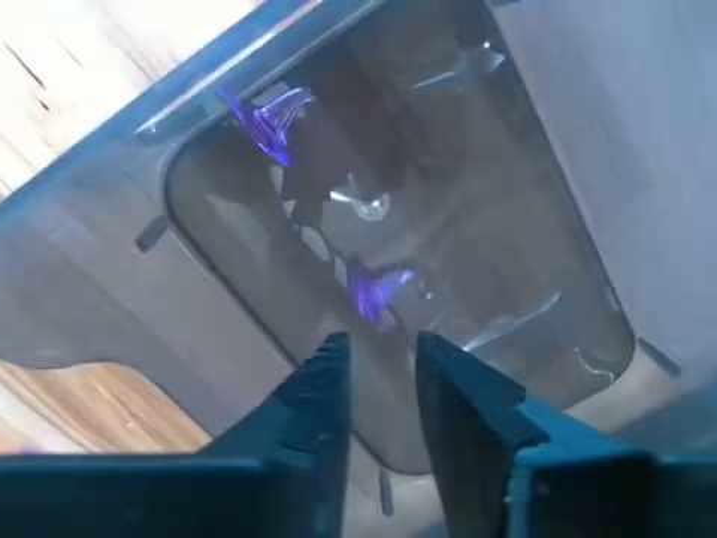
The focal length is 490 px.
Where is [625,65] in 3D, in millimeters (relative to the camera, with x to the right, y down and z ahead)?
(84, -64, 154)

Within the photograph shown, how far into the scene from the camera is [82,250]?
0.542 ft

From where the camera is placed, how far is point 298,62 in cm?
14.6

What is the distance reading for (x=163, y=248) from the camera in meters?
0.168

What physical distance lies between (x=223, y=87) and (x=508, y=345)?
0.142m

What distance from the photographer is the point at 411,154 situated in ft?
0.528

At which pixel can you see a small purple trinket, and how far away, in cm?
(378, 289), 18.2 cm

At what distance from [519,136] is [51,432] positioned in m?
0.216

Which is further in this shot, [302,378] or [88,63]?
[88,63]

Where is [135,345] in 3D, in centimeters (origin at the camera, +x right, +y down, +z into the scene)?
(-8.6, 3.0, 18.3)

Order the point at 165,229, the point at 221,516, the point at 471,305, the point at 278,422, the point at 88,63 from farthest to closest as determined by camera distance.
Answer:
the point at 471,305
the point at 165,229
the point at 88,63
the point at 278,422
the point at 221,516

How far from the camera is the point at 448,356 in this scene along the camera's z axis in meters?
0.091

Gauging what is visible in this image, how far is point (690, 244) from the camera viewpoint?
184 mm

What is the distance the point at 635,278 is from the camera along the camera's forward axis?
7.41 inches

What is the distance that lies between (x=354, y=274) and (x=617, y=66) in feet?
0.356

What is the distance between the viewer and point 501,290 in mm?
186

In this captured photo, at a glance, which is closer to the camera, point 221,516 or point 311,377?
point 221,516

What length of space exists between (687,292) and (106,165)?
218 mm
